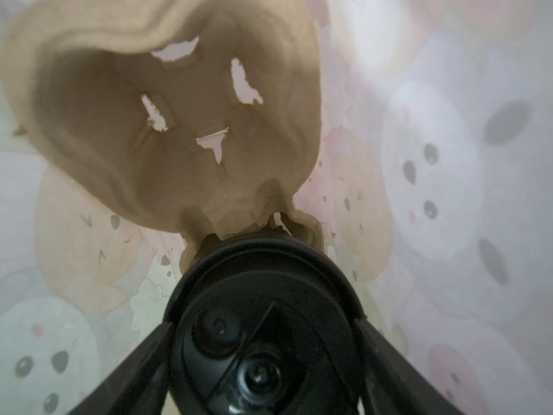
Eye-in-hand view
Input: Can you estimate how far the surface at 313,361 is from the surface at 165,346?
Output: ~5.3 cm
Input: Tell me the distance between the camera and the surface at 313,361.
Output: ~8.4 cm
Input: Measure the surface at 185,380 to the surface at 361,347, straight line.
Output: ~6.3 cm
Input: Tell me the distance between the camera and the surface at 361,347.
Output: ~8.9 cm
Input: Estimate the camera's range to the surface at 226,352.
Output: ~8.0 cm
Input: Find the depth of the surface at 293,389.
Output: ~8.3 cm
